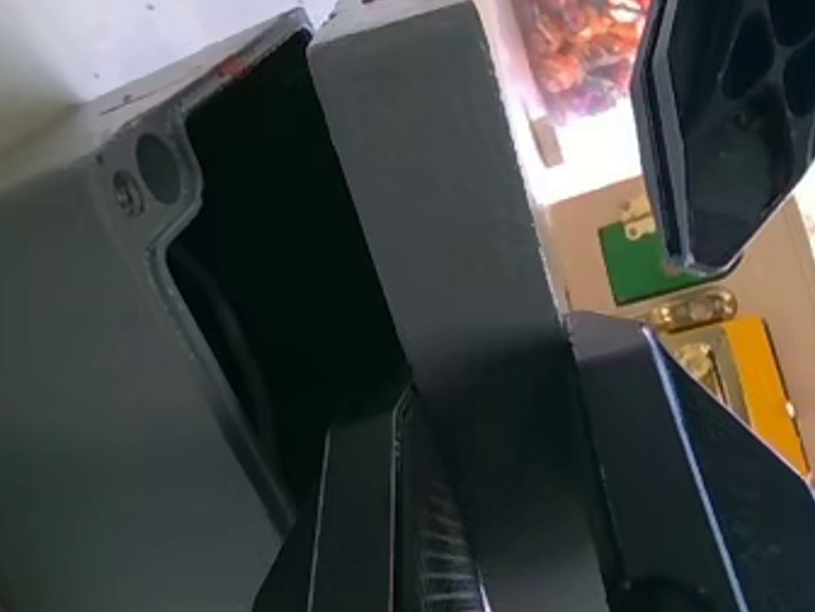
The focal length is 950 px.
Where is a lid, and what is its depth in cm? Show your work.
Location: (449, 297)
Edge pixels: (402, 348), (556, 302)
Apparent size = √((556 - 402)² + (348 - 302)²) = 161 px
Actual size ≈ 1.5 cm
Depth = focal length × actual size / apparent size = 950 × 1.5 / 161 = 8.9 cm
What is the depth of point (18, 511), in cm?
10.1
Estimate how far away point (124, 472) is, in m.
0.10
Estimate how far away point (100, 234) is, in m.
0.09
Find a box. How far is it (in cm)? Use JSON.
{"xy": [23, 382], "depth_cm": 9.4}
